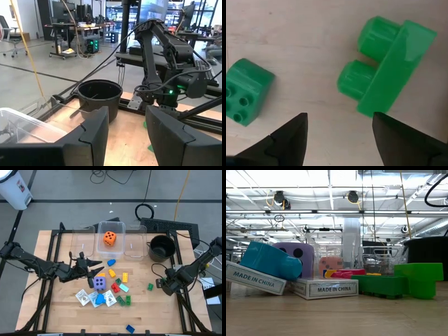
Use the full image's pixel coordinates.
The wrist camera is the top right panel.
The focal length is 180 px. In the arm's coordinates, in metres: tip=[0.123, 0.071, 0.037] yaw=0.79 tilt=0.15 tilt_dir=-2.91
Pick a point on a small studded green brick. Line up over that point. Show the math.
Small studded green brick: at (243, 91)
Spot straight below the gripper: (341, 95)
Error right in the image ≈ -0.080 m
Error up in the image ≈ 0.004 m
Image right, in the arm's axes = (cos(yaw), sin(yaw)) = (cos(0.79), sin(0.79)) = (0.704, 0.710)
Image up, in the arm's axes = (-sin(yaw), cos(yaw)) = (-0.710, 0.704)
Move = error right × image right + error up × image up = -0.080 × (0.704, 0.710) + 0.004 × (-0.710, 0.704) = (-0.059, -0.054) m
Target = tip + move = (0.123, 0.071) + (-0.059, -0.054) = (0.064, 0.017) m
Distance to move = √((-0.059)² + (-0.054)²) = 0.080 m
Lined up before moving (within 0.02 m)? 0.080 ≥ 0.02, so no
